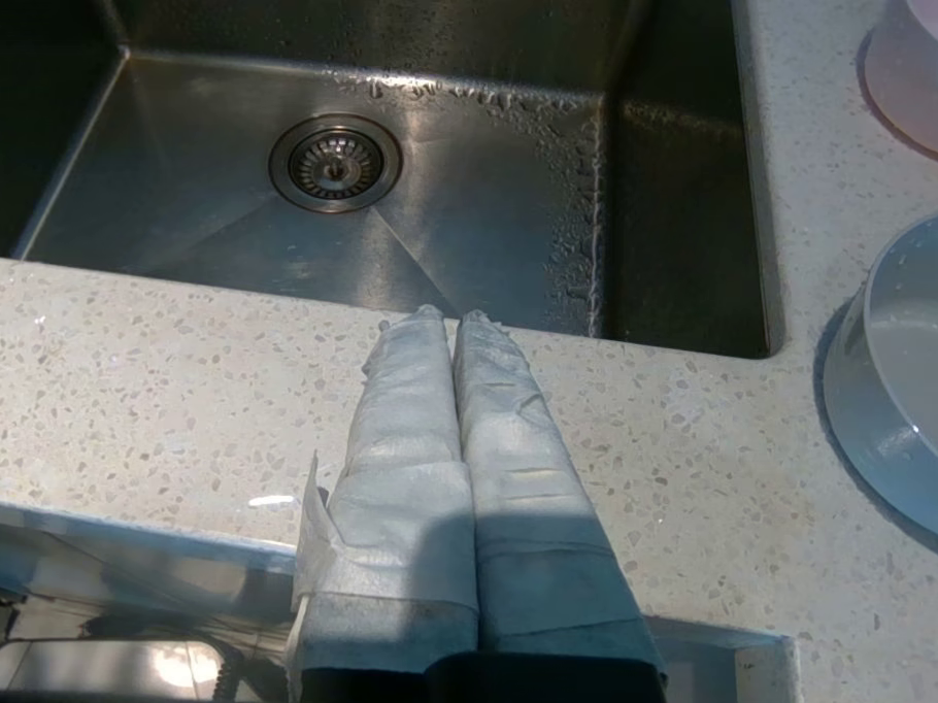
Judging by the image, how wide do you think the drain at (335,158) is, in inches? ~4.6 in.
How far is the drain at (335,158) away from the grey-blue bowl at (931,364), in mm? ~470 mm.
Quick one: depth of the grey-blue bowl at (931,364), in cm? ~23.9 cm.
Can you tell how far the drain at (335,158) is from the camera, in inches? ~23.4 in.
